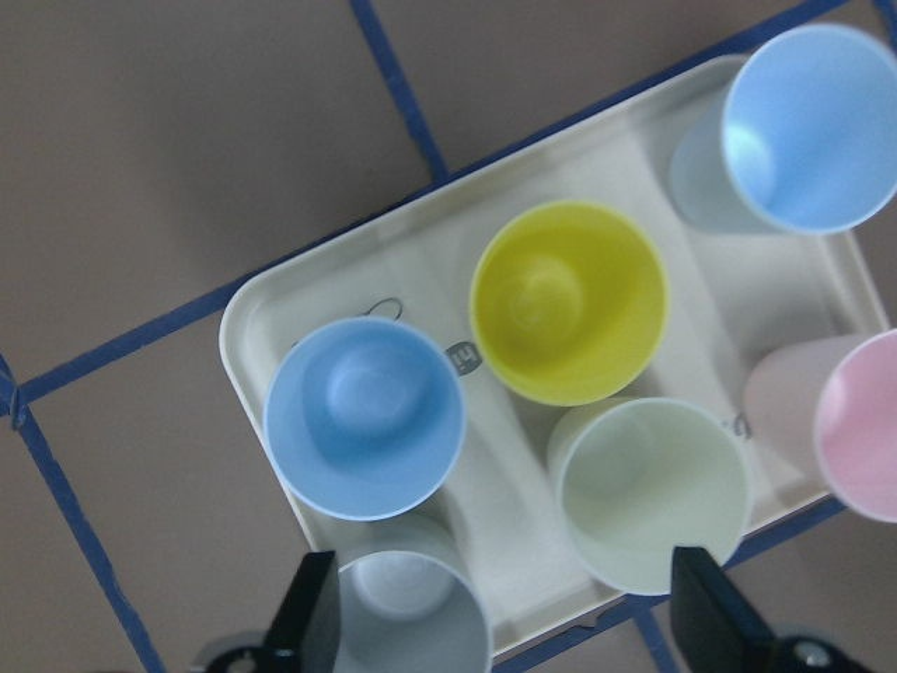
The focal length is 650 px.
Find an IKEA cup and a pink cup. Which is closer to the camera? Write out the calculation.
IKEA cup: pixel (568, 288), depth: about 30.3 cm
Pink cup: pixel (820, 398), depth: about 25.1 cm
Compare the depths: 25.1 < 30.3
Closer to the camera: pink cup
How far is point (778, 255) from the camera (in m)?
0.329
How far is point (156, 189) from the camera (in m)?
0.320
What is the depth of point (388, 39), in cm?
32.2
